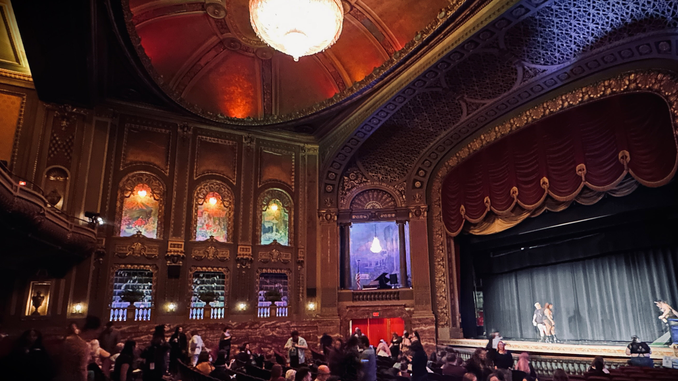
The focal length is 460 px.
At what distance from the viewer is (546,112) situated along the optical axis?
13.2 m

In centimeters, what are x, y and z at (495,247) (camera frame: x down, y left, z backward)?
(207, -571, -1646)

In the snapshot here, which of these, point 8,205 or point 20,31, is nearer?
point 8,205

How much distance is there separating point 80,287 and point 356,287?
967 centimetres

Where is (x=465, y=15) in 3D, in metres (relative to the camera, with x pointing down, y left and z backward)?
(-4.33, -3.14, -11.21)

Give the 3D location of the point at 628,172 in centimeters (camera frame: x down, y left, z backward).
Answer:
(-46, -725, -1111)

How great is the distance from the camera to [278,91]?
17.1 metres

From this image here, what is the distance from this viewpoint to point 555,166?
12.9m

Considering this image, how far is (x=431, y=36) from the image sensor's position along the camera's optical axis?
475 inches

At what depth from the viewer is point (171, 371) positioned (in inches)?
378

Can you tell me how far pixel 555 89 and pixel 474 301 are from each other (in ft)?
28.0

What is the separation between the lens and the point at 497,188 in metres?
14.6

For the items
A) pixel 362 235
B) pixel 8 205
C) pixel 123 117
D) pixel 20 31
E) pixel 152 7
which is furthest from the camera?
pixel 362 235

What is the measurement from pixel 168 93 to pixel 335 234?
7381mm

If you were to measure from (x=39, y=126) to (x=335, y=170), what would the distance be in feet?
30.8

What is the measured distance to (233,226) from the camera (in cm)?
1635

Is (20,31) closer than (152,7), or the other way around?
(20,31)

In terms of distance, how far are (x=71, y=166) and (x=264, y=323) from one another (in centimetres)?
765

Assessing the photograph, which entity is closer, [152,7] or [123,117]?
[152,7]

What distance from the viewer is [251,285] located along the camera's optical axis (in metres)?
15.8

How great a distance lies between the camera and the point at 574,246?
14.7 m

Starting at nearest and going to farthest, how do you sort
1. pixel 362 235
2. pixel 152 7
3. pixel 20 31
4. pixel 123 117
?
pixel 20 31
pixel 152 7
pixel 123 117
pixel 362 235

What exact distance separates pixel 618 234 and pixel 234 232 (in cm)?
1237
